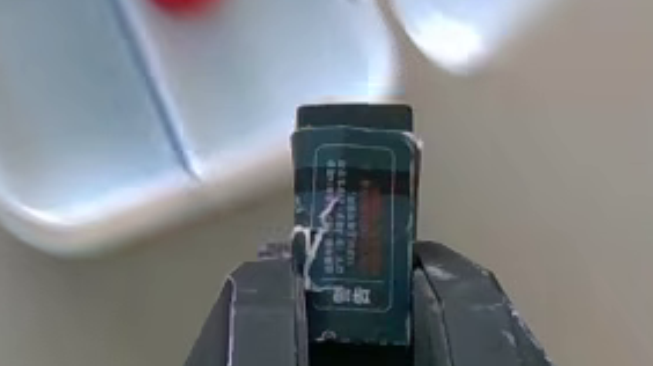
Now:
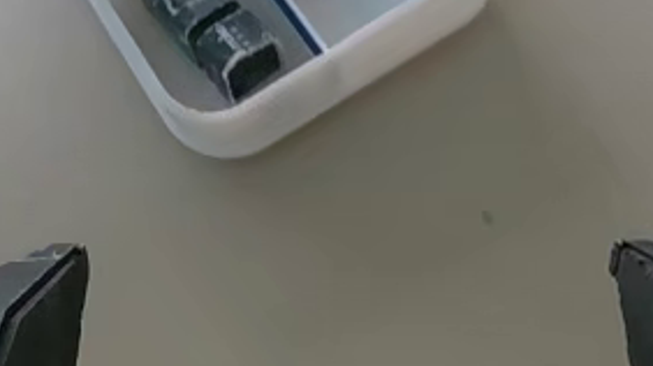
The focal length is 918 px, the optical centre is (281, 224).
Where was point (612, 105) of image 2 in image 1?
hidden
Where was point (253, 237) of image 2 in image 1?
[65, 355]
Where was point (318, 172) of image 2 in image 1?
[152, 291]
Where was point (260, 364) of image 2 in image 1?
out of view
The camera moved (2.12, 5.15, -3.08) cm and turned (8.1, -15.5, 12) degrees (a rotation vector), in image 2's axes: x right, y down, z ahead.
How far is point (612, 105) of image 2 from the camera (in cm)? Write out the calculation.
Match in image 1: hidden, so can't triangulate
Depth by eye ≈ 20.2 cm
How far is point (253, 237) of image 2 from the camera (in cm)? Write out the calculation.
Match in image 1: (65, 355)
Lens distortion: small
Corrected for the turn = (65, 355) rotated by (-8.1, 15.5, -12) degrees = (359, 503)
Parallax in y = 503 − 237 = 266 px
Pixels from centre = 503 − 224 = 279 px
Depth = (focal length × move down − pixels from centre × move ahead) / parallax = (918 × 5.15 − 279 × (-3.08)) / 266 = (4727.7 − (-859.32)) / 266 = 5587.02 / 266 = 21.0 cm
